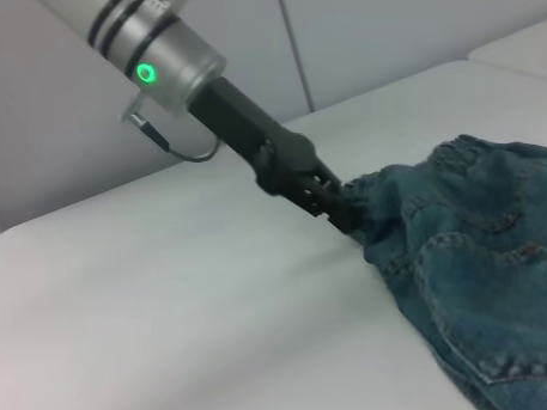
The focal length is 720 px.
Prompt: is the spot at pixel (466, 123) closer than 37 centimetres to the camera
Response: nope

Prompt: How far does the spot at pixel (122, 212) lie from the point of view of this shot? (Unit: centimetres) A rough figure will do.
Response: around 76 centimetres

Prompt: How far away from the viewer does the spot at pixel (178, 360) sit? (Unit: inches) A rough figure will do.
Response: around 19 inches

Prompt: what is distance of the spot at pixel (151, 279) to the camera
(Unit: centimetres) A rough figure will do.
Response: around 59 centimetres

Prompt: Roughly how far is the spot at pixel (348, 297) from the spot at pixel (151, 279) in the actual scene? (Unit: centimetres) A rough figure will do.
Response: around 19 centimetres

